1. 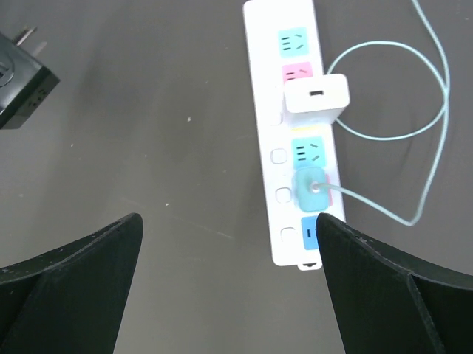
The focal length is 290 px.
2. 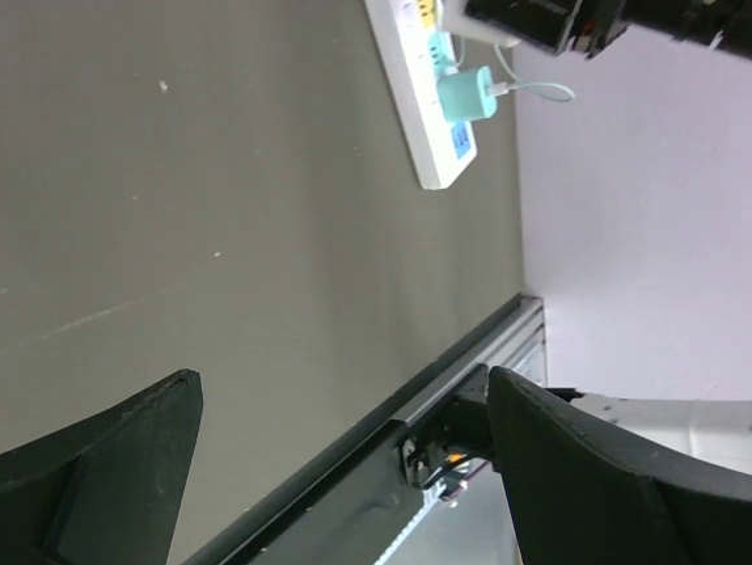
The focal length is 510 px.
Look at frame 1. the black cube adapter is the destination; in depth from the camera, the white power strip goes closer
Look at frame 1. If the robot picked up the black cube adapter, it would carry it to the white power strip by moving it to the right in the frame.
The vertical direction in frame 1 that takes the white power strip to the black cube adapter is up.
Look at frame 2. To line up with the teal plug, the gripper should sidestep right.
